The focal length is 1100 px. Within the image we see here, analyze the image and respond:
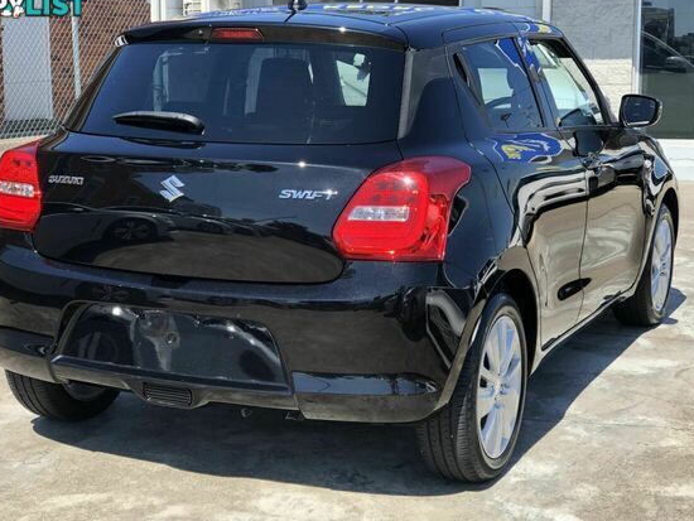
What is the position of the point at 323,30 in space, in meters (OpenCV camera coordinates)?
(-0.08, -0.79, 3.79)

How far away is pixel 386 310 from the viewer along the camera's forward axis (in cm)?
337

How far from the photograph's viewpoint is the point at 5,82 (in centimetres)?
1525

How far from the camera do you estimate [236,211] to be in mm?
3471

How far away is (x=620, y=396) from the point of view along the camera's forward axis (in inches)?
193

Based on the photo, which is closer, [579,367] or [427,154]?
[427,154]

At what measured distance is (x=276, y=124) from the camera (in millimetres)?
3645

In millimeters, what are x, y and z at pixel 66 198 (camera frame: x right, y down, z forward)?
(-952, -210, 3713)

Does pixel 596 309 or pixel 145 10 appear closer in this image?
pixel 596 309

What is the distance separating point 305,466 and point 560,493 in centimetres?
92

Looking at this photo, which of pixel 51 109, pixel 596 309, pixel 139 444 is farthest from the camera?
pixel 51 109

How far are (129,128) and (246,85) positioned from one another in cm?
44

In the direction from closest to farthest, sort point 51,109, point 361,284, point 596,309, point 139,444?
1. point 361,284
2. point 139,444
3. point 596,309
4. point 51,109

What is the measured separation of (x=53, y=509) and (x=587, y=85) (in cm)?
324

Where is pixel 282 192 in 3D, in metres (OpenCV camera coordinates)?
(-0.20, -0.21, 3.45)

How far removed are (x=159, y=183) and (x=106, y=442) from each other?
1227mm

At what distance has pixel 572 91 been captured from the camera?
16.7ft

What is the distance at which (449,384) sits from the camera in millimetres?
3513

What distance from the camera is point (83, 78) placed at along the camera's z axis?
1636cm

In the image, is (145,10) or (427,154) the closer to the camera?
(427,154)

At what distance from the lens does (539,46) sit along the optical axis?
4.92m

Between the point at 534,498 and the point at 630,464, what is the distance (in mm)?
518

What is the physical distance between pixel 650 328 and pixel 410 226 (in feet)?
10.5
